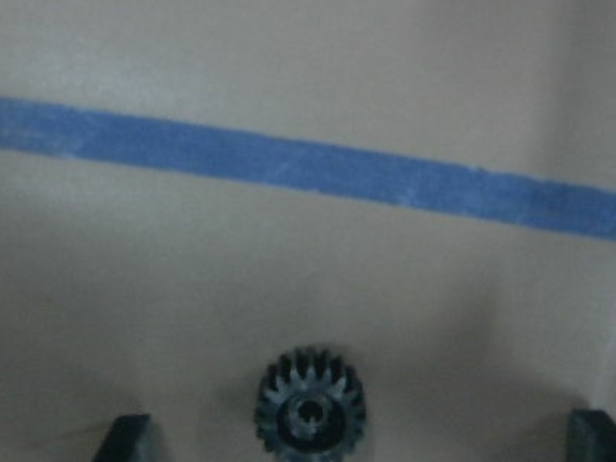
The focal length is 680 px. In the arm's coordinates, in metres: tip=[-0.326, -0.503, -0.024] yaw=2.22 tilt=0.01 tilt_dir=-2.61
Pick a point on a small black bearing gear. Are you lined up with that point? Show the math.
Small black bearing gear: pixel (313, 411)
Going straight down, the gripper lands at: (355, 427)
Error right in the image ≈ -0.010 m
Error up in the image ≈ 0.013 m
Image right, in the arm's axes = (cos(yaw), sin(yaw)) = (cos(2.22), sin(2.22)) = (-0.605, 0.797)
Image up, in the arm's axes = (-sin(yaw), cos(yaw)) = (-0.797, -0.605)
Move = error right × image right + error up × image up = -0.010 × (-0.605, 0.797) + 0.013 × (-0.797, -0.605) = (-0.004, -0.016) m
Target = tip + move = (-0.326, -0.503) + (-0.004, -0.016) = (-0.330, -0.519) m
Length of the move = √((-0.004)² + (-0.016)²) = 0.016 m
Lined up (within 0.02 m)? 0.016 < 0.02, so yes
